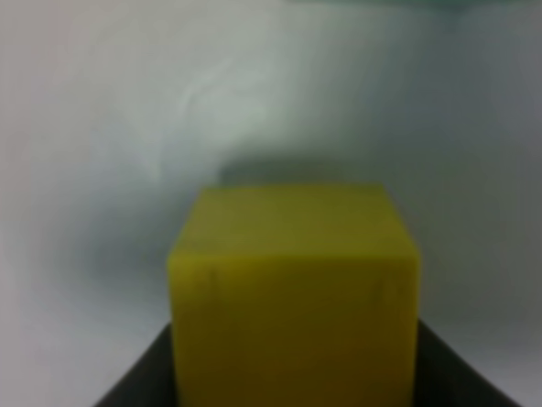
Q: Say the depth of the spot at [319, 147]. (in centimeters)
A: Roughly 13.4 centimeters.
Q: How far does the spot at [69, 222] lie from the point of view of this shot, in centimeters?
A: Roughly 14.5 centimeters.
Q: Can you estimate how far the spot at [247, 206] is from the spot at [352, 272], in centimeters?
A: Roughly 3.2 centimeters.
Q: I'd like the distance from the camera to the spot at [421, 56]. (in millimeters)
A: Roughly 126 millimeters.
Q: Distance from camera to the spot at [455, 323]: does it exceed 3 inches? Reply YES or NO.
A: YES.
